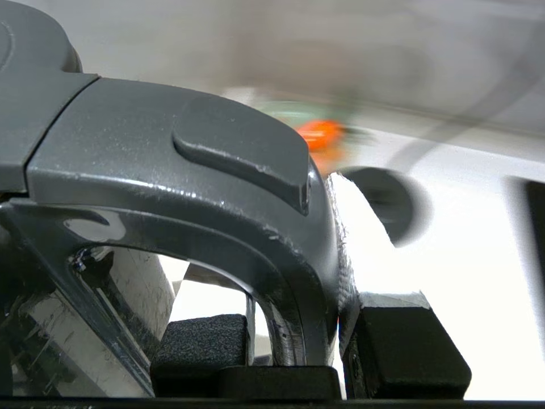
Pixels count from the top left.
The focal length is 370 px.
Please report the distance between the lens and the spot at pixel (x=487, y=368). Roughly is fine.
approx. 42 cm
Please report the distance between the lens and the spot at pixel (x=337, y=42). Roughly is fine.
approx. 56 cm
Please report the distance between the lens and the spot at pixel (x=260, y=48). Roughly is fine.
approx. 60 cm
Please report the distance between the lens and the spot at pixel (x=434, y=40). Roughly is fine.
approx. 52 cm
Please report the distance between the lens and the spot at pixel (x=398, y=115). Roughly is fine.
approx. 61 cm
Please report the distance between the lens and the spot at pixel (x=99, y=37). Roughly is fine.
approx. 57 cm
